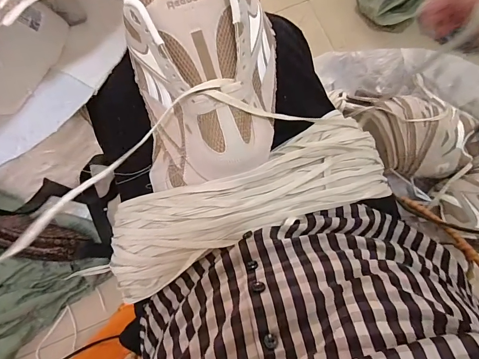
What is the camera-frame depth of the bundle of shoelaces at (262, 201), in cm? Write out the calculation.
Opposite edges: (109, 264), (376, 150)
True size parallel to the image plane ~ 34.0 cm
Apparent size = sqrt((376 - 109)**2 + (264 - 150)**2) = 290 px
Focal length ~ 330 px
Distance from the camera = focal length * true size / apparent size = 330 * 34.0 / 290 = 38.7 cm
